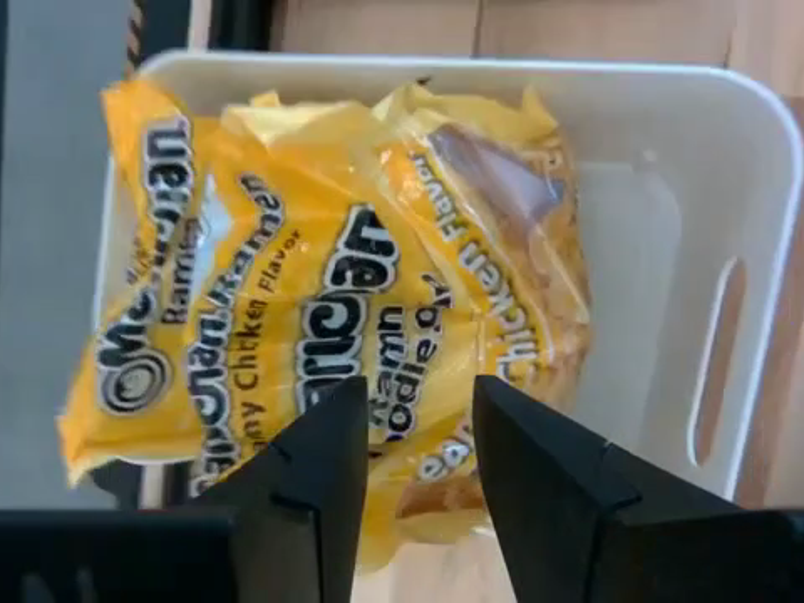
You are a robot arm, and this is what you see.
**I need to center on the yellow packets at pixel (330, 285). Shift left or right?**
Left

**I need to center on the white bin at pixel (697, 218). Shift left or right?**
Right

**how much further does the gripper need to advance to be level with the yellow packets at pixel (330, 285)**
3.4 cm

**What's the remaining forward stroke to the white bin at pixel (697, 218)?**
10.0 cm

